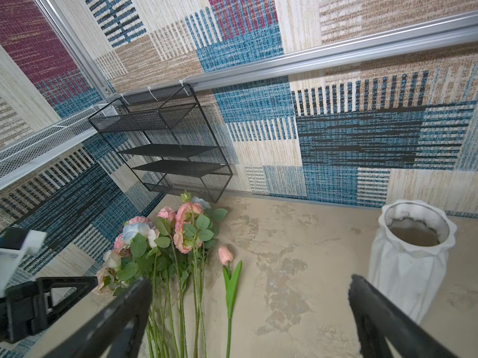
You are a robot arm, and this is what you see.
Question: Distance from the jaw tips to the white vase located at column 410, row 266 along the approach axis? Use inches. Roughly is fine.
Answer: 4 in

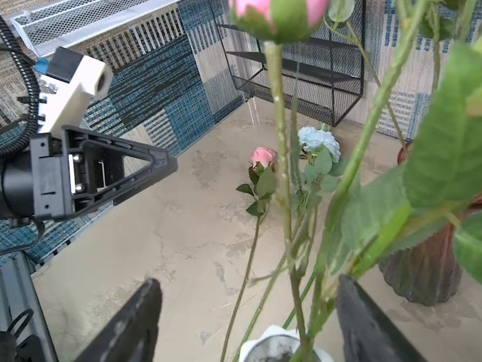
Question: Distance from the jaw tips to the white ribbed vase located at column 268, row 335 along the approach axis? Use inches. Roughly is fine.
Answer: 2 in

